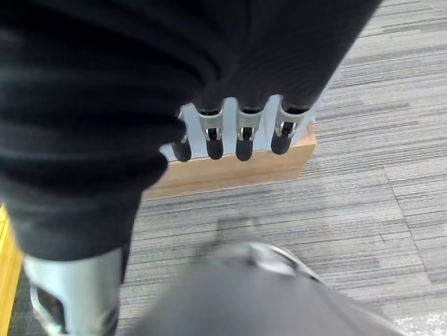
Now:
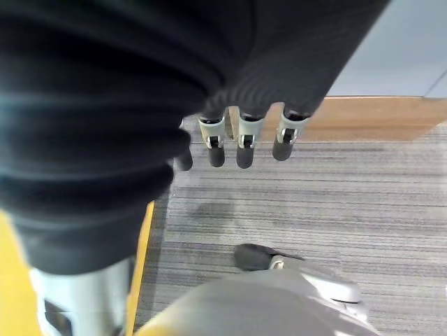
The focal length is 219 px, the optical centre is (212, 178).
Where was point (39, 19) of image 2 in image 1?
on the gripper
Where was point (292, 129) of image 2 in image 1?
on the gripper
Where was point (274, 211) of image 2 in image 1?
[176, 268]
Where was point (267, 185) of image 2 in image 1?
[169, 240]
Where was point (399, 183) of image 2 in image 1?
[288, 222]
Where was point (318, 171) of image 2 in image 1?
[214, 220]
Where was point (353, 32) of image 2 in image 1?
on the gripper
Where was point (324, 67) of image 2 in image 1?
on the gripper
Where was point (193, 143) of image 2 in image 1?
hidden
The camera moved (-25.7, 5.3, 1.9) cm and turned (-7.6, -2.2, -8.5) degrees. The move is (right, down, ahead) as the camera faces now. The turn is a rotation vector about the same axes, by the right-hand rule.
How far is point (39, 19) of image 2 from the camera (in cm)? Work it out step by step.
In image 1: it moves with the camera, so can't triangulate
Depth by eye: about 3.8 cm
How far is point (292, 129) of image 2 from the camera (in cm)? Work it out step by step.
In image 1: it moves with the camera, so can't triangulate
Depth by eye: about 16.3 cm
